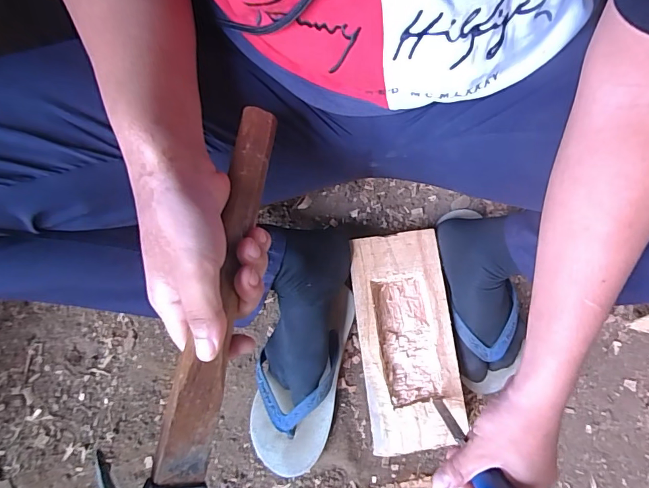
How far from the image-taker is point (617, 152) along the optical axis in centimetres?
23.7

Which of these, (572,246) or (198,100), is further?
(198,100)

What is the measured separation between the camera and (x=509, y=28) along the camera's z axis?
0.274 metres

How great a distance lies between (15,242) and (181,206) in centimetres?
14.9

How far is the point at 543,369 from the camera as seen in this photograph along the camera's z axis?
0.286m

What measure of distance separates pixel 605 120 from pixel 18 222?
0.389 metres

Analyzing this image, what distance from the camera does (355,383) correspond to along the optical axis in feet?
1.845

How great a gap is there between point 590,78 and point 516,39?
6.0 cm

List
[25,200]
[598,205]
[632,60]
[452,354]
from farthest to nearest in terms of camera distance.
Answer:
[452,354] → [25,200] → [598,205] → [632,60]

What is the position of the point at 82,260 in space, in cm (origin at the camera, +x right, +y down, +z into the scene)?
(-18.6, 1.4, 35.3)

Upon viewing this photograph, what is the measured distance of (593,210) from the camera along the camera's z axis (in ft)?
0.816

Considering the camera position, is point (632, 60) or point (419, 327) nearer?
point (632, 60)

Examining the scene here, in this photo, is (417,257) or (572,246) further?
(417,257)

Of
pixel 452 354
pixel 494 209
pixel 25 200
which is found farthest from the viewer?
pixel 494 209

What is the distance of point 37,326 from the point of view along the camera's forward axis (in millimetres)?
590

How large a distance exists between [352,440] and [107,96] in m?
0.469

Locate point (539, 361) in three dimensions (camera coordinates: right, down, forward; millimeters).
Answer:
(159, 86, 289)

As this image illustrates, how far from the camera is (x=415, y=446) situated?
0.481 m

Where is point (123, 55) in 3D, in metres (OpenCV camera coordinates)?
(-0.123, -0.118, 0.282)

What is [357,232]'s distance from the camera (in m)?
0.595

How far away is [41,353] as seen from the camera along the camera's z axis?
1.911 feet

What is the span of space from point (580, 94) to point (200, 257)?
0.849 ft

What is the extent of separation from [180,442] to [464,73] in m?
0.299
